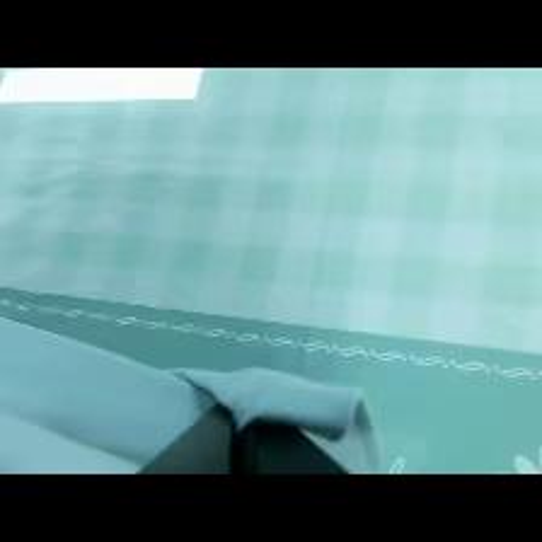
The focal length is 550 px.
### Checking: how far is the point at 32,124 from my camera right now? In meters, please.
about 0.720 m

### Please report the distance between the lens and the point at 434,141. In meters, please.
about 0.552 m

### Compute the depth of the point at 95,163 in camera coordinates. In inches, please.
about 26.6 in

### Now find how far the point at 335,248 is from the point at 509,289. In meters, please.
about 0.162 m

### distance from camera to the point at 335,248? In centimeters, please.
about 55.7 cm

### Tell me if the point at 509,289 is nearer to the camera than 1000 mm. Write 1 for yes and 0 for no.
1

